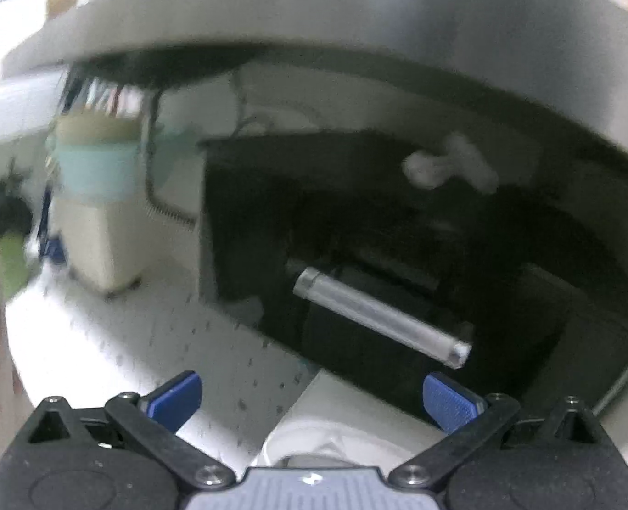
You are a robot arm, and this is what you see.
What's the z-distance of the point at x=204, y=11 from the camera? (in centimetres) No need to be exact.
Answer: 14
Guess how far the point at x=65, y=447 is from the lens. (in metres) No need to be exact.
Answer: 0.05
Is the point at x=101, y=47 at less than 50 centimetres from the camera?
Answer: yes
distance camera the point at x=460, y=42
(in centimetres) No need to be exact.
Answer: 10
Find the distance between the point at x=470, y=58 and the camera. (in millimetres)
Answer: 103
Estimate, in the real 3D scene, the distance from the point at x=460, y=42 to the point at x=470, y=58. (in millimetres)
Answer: 7
